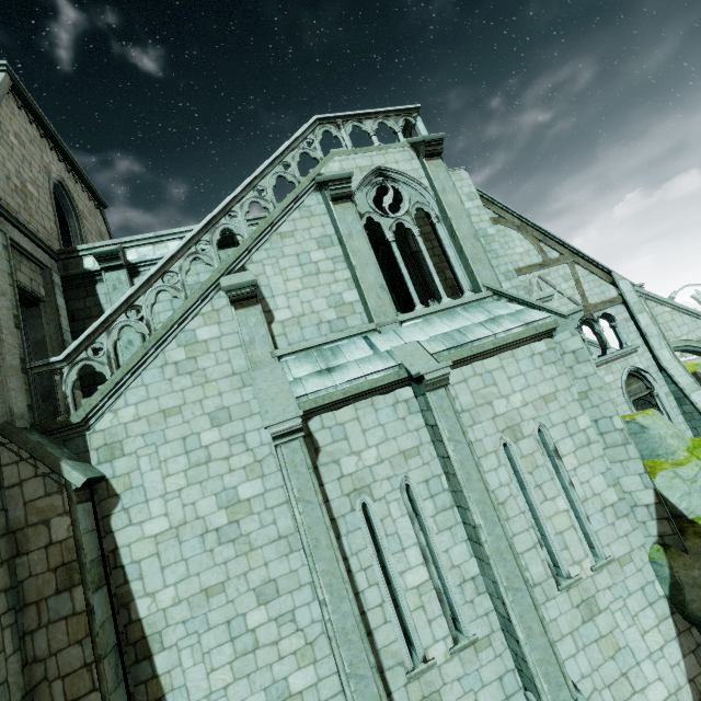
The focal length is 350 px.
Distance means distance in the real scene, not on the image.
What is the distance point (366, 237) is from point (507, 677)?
9.73m

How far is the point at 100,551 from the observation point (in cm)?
663

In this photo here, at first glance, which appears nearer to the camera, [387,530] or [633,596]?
[387,530]

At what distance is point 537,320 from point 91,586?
10.8 m

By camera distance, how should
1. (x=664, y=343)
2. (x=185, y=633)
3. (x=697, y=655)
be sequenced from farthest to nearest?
(x=664, y=343) → (x=697, y=655) → (x=185, y=633)

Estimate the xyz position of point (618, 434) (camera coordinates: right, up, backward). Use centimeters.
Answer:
(610, -191, -799)

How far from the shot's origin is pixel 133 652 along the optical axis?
21.0 ft

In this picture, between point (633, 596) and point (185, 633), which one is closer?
point (185, 633)

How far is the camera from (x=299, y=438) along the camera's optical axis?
6.39 metres

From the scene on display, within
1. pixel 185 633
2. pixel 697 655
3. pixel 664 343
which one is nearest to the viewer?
pixel 185 633

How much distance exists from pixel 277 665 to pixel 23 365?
8000 mm

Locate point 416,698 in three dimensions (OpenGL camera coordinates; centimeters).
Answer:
(116, -610, -615)

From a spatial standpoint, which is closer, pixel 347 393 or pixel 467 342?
pixel 347 393

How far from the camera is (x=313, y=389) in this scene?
23.2ft

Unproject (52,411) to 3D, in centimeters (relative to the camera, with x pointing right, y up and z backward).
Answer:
(-727, -148, -854)

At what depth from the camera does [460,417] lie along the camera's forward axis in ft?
23.2

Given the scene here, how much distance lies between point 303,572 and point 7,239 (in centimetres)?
1005

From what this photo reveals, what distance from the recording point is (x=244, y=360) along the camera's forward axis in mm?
8164

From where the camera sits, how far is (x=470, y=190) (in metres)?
14.2

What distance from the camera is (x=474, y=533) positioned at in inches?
263

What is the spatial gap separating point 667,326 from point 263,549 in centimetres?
1779

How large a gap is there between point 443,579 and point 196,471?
544 centimetres

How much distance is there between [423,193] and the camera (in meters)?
10.4
